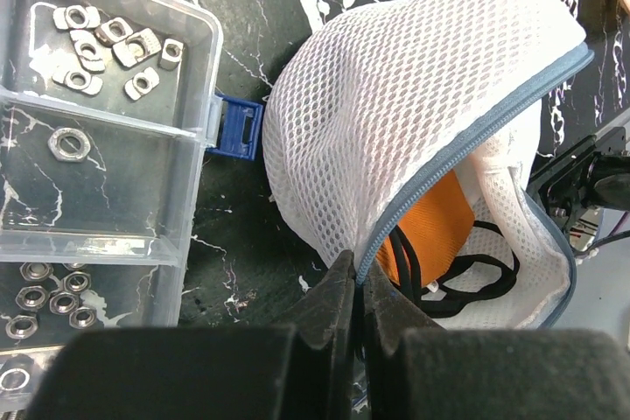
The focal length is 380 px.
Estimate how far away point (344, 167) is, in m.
0.132
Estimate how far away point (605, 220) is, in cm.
51.0
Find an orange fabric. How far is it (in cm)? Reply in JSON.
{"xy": [437, 223], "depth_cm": 22.8}
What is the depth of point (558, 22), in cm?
12.3
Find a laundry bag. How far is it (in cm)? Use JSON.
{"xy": [402, 122], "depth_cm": 11.7}
